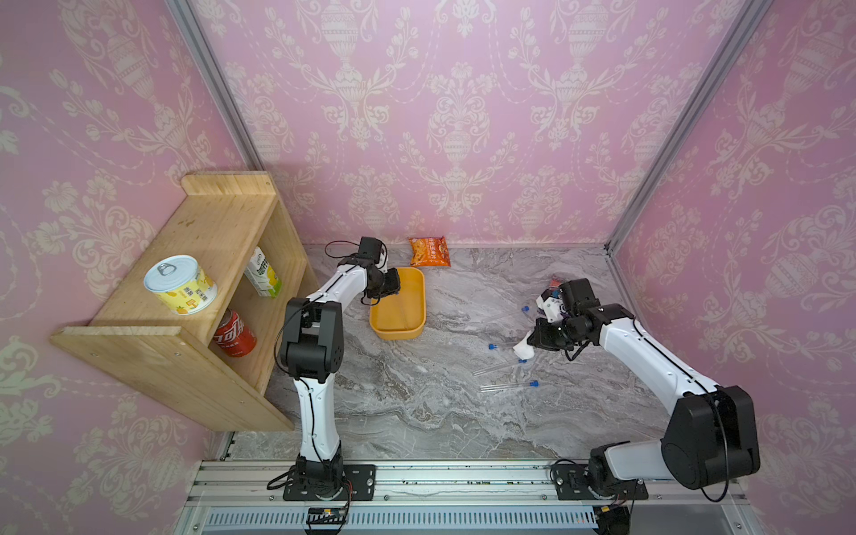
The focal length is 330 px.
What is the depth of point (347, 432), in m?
0.829
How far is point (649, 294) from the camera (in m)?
1.096
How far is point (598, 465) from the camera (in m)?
0.664
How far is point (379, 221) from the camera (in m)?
1.179
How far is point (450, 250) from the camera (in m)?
1.232
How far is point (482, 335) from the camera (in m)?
1.001
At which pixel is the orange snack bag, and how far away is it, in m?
(425, 251), 1.162 m
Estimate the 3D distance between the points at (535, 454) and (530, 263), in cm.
62.4
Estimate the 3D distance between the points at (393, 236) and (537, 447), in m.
0.818
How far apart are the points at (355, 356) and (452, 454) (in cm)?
37.3
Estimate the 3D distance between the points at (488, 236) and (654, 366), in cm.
79.7
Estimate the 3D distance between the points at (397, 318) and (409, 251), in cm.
28.9
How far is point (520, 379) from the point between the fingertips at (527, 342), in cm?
12.2
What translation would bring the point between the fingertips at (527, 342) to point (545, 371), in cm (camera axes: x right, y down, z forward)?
6.8, 9.5, 6.4
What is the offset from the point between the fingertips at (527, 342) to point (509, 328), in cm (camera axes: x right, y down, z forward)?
-1.4, -1.1, 15.3
